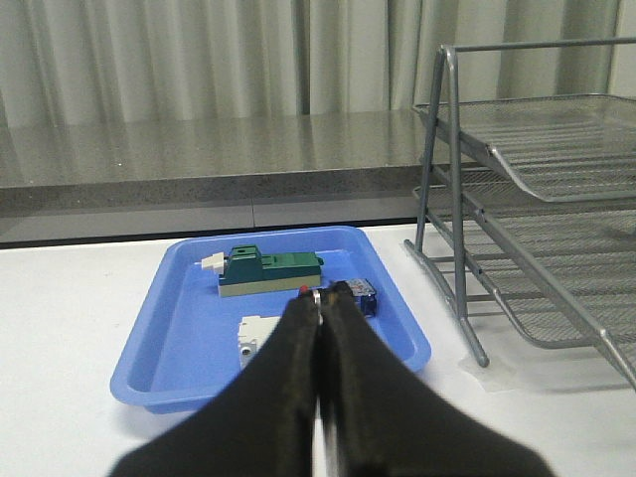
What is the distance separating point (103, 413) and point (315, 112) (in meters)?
1.019

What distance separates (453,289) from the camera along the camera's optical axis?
0.554 meters

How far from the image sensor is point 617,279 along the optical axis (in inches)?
20.85

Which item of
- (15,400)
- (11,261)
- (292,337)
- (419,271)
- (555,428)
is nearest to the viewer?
(292,337)

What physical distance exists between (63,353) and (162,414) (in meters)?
0.156

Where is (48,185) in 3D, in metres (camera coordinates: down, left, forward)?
(-0.046, 0.396, 0.719)

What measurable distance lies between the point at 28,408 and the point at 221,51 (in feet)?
3.394

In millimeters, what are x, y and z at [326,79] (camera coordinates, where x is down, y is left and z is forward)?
(-362, -20, 1293)

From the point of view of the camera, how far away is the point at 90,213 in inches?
29.09

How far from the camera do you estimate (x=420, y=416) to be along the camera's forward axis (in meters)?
0.069

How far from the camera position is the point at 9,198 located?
723mm

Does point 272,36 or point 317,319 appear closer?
point 317,319

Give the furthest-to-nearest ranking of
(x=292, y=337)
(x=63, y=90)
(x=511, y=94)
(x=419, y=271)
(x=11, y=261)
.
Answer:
(x=511, y=94) > (x=63, y=90) > (x=11, y=261) > (x=419, y=271) > (x=292, y=337)

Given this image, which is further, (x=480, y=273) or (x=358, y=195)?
(x=358, y=195)

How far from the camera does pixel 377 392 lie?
0.248 feet

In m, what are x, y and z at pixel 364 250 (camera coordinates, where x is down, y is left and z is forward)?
(0.043, -0.057, 0.609)

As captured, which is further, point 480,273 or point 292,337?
point 480,273

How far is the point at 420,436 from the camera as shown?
6.4 cm

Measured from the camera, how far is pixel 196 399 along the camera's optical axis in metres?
0.369

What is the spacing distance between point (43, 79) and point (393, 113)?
2.959ft

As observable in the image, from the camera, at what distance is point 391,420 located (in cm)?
6.8

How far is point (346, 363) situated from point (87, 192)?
0.726m

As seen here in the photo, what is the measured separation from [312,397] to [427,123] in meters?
0.494
